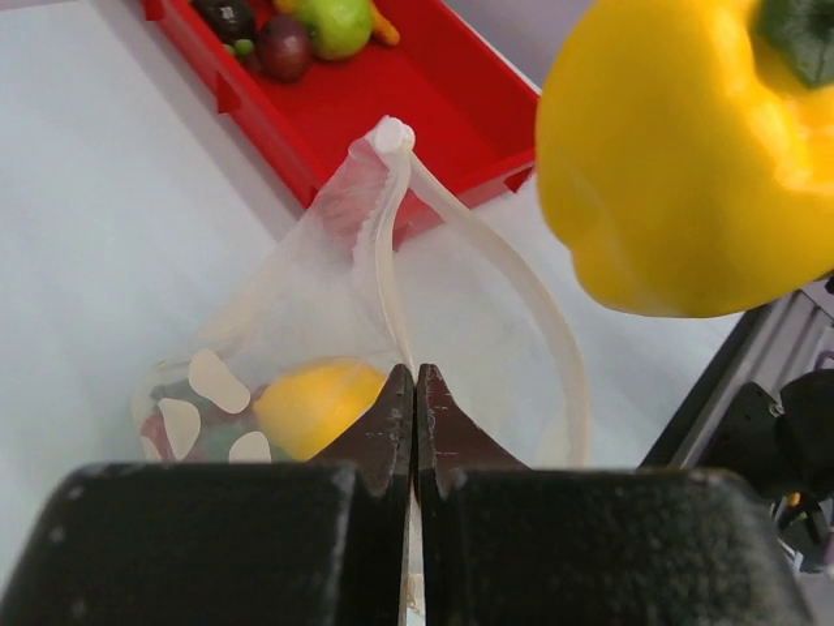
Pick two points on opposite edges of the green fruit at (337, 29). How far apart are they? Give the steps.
Physical size ≈ 6.9 cm
Edge pixels: (309, 29), (372, 29)
Size in pixels = 372 − 309 = 63 px
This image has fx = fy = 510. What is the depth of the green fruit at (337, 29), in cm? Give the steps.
Depth = focal length × physical size / size in pixels = 510 × 6.9 / 63 = 55.9 cm
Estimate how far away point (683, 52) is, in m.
0.087
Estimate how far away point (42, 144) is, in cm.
41.8
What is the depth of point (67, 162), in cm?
41.7
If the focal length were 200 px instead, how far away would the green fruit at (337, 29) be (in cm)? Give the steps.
Depth = focal length × physical size / size in pixels = 200 × 6.9 / 63 = 21.9 cm
